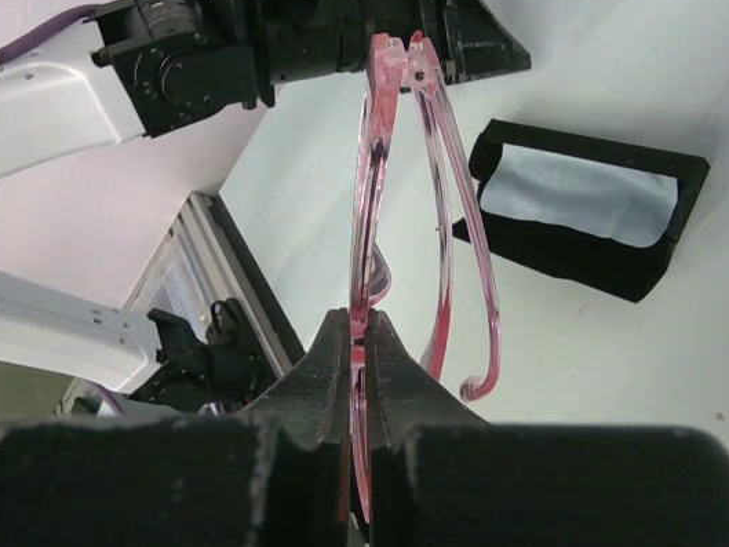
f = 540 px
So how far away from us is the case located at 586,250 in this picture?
Roughly 0.394 metres.
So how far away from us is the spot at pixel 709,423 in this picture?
Roughly 0.327 metres.
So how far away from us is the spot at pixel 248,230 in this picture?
Roughly 0.698 metres.
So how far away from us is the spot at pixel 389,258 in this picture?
Roughly 0.525 metres.
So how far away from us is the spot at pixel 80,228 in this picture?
Roughly 0.737 metres.
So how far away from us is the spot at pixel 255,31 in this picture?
Roughly 0.320 metres.
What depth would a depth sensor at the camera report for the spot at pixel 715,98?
Roughly 0.354 metres.
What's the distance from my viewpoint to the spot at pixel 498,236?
Roughly 0.446 metres.
